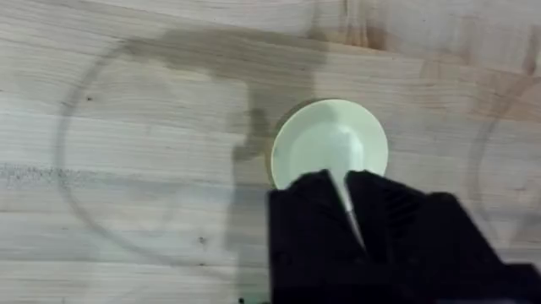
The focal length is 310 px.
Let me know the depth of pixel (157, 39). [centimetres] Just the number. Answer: 25
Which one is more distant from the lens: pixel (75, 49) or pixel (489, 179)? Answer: pixel (489, 179)
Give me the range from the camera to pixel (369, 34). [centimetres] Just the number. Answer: 28
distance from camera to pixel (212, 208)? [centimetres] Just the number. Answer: 30
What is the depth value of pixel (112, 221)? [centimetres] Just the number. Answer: 29
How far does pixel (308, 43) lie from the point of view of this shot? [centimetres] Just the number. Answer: 27
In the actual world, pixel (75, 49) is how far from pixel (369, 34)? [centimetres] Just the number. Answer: 25
